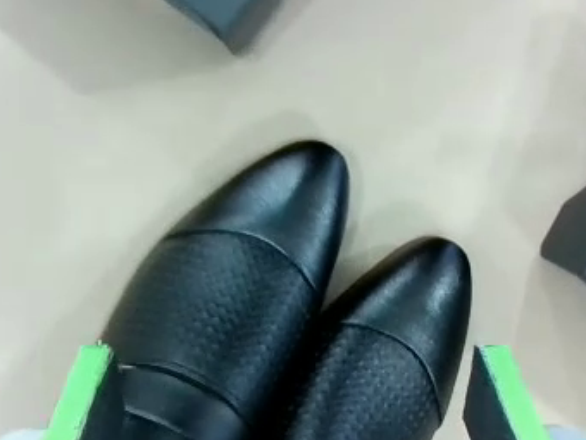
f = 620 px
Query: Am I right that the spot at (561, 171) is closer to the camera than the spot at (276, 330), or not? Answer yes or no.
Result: no
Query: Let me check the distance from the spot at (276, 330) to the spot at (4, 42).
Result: 22.7 centimetres
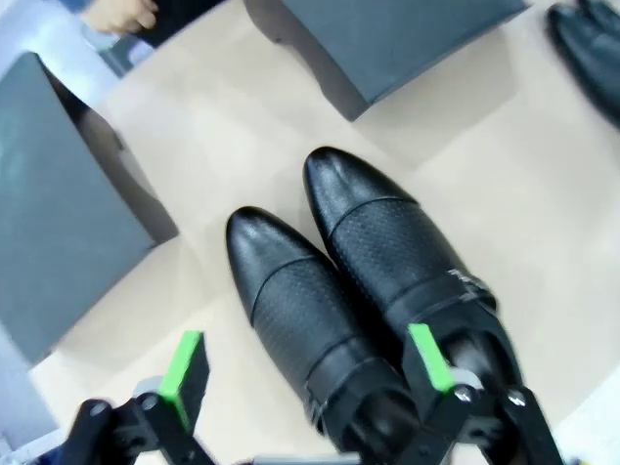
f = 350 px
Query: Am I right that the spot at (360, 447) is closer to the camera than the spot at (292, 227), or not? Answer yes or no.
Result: yes
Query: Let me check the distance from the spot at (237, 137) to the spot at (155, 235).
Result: 12.1 centimetres
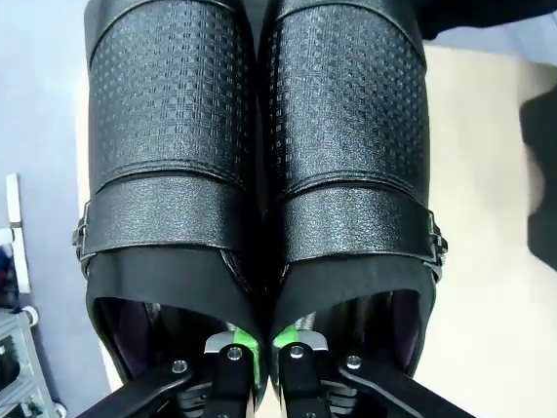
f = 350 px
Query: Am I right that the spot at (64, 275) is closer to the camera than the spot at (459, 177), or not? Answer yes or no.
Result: no
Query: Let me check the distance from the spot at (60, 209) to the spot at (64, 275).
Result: 26.8 centimetres
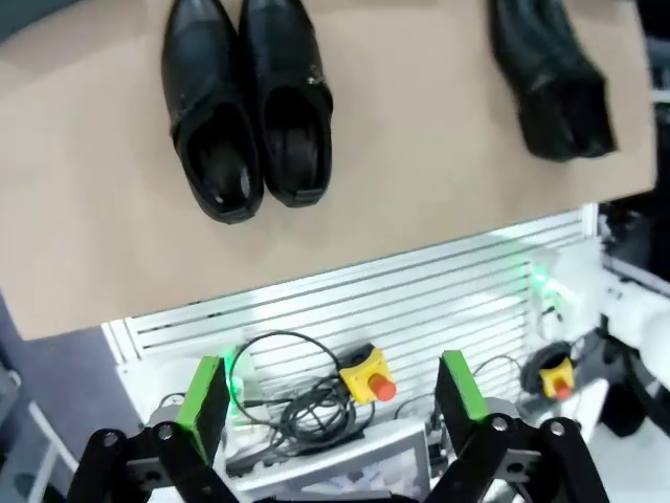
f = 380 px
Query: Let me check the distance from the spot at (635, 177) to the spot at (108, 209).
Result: 90.6 centimetres
